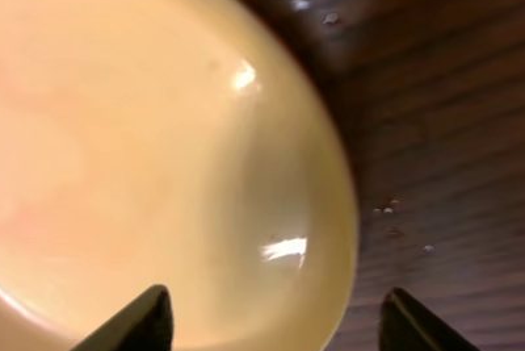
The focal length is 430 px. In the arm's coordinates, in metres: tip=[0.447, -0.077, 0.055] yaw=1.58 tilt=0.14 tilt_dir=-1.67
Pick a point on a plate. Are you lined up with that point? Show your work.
Plate: pixel (101, 159)
Spot straight below the gripper: (296, 197)
Error right in the picture ≈ -0.069 m
Error up in the picture ≈ 0.008 m
Picture right, in the arm's axes = (cos(yaw), sin(yaw)) = (cos(1.58), sin(1.58)) = (-0.009, 1.000)
Picture up, in the arm's axes = (-sin(yaw), cos(yaw)) = (-1.000, -0.009)
Move = error right · picture right + error up · picture up = -0.069 · (-0.009, 1.000) + 0.008 · (-1.000, -0.009) = (-0.007, -0.069) m
Goal = tip + move = (0.447, -0.077) + (-0.007, -0.069) = (0.440, -0.146) m
Length of the move = √((-0.007)² + (-0.069)²) = 0.069 m
Lined up (within 0.02 m)? 0.069 ≥ 0.02, so no
